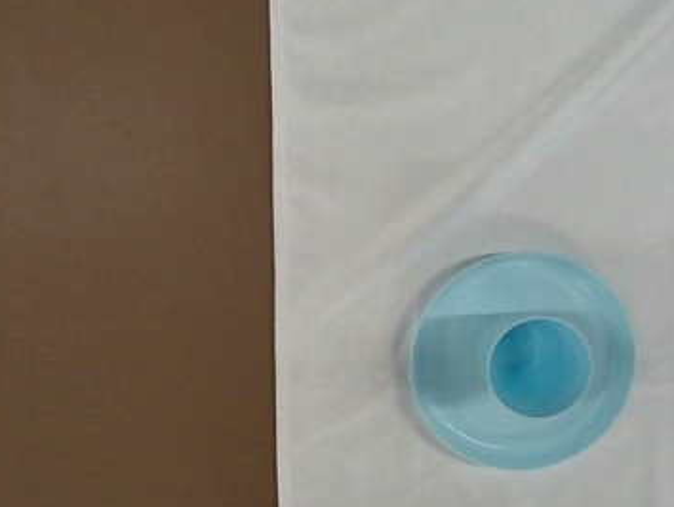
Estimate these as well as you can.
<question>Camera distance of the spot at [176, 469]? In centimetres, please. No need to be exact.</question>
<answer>63 cm or so.</answer>
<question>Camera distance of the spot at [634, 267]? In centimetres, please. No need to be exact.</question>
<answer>64 cm or so.</answer>
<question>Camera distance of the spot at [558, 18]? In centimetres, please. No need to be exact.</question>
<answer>62 cm or so.</answer>
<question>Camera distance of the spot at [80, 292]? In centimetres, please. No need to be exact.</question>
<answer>61 cm or so.</answer>
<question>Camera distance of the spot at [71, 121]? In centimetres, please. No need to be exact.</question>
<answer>60 cm or so.</answer>
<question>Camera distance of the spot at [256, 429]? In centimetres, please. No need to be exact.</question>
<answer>63 cm or so.</answer>
